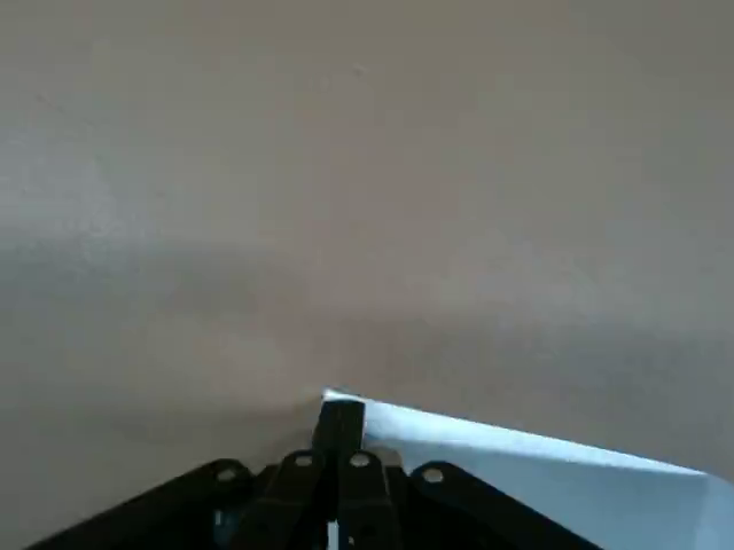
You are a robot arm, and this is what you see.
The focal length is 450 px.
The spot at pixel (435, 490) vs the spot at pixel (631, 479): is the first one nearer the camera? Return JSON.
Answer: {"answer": true}
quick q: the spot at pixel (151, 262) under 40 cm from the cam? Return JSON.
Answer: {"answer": true}
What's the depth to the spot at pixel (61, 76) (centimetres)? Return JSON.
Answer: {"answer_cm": 16}
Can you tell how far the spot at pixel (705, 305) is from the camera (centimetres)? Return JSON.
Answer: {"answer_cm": 17}
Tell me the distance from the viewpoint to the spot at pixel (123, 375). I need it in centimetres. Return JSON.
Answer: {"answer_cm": 16}
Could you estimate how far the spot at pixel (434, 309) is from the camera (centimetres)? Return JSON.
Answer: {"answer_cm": 16}
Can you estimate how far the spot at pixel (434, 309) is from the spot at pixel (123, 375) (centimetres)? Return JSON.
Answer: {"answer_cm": 11}
